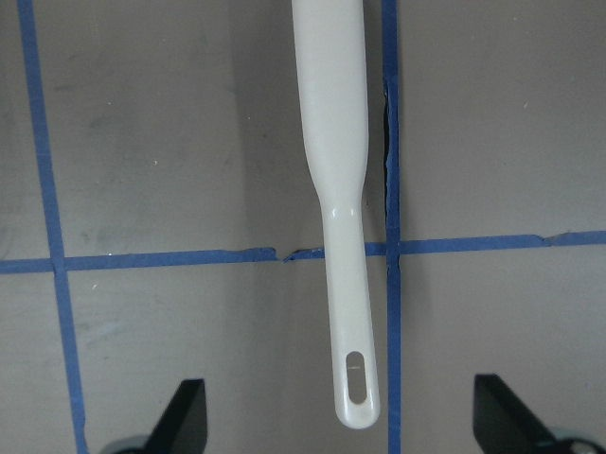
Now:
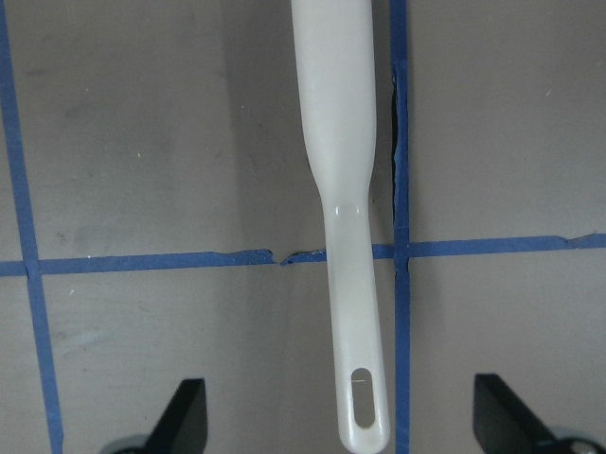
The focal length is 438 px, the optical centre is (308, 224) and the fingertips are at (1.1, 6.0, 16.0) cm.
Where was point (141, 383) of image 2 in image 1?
[156, 370]
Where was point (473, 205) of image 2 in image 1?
[458, 207]
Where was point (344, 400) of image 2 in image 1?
[339, 380]
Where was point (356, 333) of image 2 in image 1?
[350, 321]
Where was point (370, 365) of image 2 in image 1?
[363, 349]
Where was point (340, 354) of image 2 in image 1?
[336, 339]
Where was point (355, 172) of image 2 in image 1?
[350, 178]
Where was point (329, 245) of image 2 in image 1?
[326, 244]
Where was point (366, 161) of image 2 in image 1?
[360, 168]
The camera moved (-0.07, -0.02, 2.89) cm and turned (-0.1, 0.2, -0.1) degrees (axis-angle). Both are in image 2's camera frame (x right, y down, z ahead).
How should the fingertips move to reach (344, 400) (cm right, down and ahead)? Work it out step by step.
Same point in image 1: (339, 380)
Lens distortion: small
With the camera's turn undone = (339, 380) rotated by (0.1, -0.2, 0.1) degrees = (337, 379)
Parallax in y = 379 − 400 = -21 px
Pixels from centre = 379 − 224 = 155 px
Depth = (focal length × move down − pixels from centre × move ahead) ÷ parallax = (438 × (-0.02) − 155 × 2.89) ÷ (-21) = (-8.76 − 447.95) ÷ (-21) = -456.71 ÷ (-21) = 21.7 cm
Right of the camera = (x − centre x) × depth ÷ focal length = (344 − 308) × 21.7 ÷ 438 = 1.8 cm
Down from the camera = (y − centre y) × depth ÷ focal length = (400 − 224) × 21.7 ÷ 438 = 8.7 cm
From the fingertips = (right, down, depth) − fingertips = (1.8, 8.7, 21.7) − (1.1, 6.0, 16.0) = (0.7, 2.7, 5.7) cm
Between the fingers? no
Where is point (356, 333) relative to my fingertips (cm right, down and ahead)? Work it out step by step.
Same point in image 1: (350, 321)
Lens distortion: small
With the camera's turn undone = (350, 321) rotated by (0.1, -0.2, 0.1) degrees = (348, 320)
Parallax in y = 320 − 333 = -13 px
Pixels from centre = 320 − 224 = 96 px
Depth = (focal length × move down − pixels from centre × move ahead) ÷ parallax = (438 × (-0.02) − 96 × 2.89) ÷ (-13) = (-8.76 − 277.44) ÷ (-13) = -286.2 ÷ (-13) = 22.0 cm
Right of the camera = (x − centre x) × depth ÷ focal length = (356 − 308) × 22.0 ÷ 438 = 2.4 cm
Down from the camera = (y − centre y) × depth ÷ focal length = (333 − 224) × 22.0 ÷ 438 = 5.5 cm
From the fingertips = (right, down, depth) − fingertips = (2.4, 5.5, 22.0) − (1.1, 6.0, 16.0) = (1.3, -0.5, 6.0) cm
Between the fingers? no
